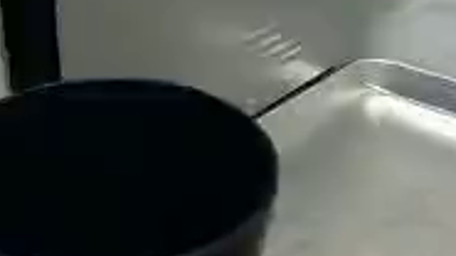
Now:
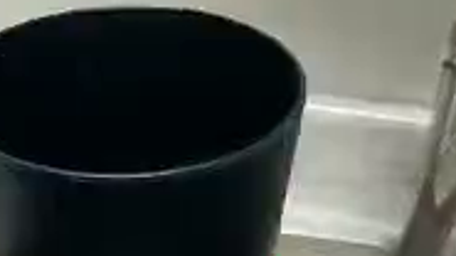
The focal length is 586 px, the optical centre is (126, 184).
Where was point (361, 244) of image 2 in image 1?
out of view
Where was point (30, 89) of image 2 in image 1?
moved
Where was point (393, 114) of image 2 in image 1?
out of view
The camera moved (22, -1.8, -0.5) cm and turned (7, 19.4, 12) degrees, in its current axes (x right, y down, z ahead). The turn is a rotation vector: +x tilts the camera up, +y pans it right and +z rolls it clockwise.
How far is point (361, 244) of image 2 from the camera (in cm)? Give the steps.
Same point in image 1: out of view, so can't triangulate
Depth by eye ~ 43.6 cm
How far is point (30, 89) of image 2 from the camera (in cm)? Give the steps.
Same point in image 1: it moved, so can't triangulate
Depth by eye ~ 16.4 cm
